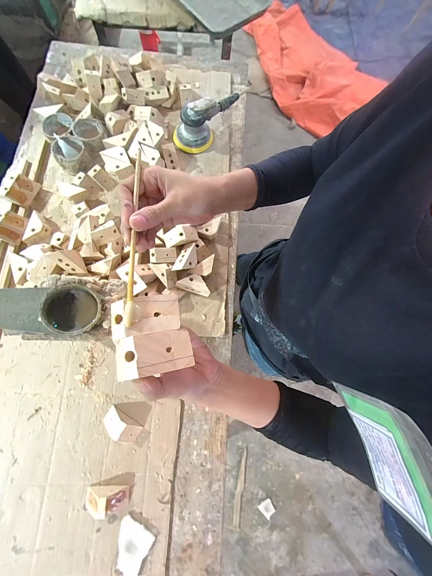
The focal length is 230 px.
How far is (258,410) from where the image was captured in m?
0.305

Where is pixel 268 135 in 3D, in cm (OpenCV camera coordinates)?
(42.0, -122.1, 172.9)

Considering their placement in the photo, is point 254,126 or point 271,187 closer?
point 271,187

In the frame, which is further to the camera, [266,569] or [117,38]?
[117,38]

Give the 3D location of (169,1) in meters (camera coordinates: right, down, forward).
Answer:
(-0.177, -1.089, 0.795)

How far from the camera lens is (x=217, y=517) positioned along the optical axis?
1.642 ft

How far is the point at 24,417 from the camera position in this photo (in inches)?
20.01

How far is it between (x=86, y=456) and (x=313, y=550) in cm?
144.0

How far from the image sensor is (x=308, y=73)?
1889 millimetres

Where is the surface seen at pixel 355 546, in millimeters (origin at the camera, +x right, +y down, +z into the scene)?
(716, 1321, 1232)

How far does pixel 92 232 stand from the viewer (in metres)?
0.522

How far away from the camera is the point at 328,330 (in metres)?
0.217

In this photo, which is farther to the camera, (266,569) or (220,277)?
(266,569)

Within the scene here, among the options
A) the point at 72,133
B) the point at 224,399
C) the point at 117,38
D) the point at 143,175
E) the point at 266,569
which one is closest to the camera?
the point at 143,175

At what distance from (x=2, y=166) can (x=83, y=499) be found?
68.47 inches

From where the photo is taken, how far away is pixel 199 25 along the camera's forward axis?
0.802m

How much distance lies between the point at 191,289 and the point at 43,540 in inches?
22.97

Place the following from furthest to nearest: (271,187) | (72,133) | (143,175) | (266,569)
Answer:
(266,569) → (72,133) → (271,187) → (143,175)

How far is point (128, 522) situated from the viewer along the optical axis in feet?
1.591

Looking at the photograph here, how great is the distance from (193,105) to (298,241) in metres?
0.548

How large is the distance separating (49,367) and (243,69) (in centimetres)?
108.3

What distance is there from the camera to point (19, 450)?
1.641 feet

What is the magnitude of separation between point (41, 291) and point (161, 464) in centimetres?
43.6
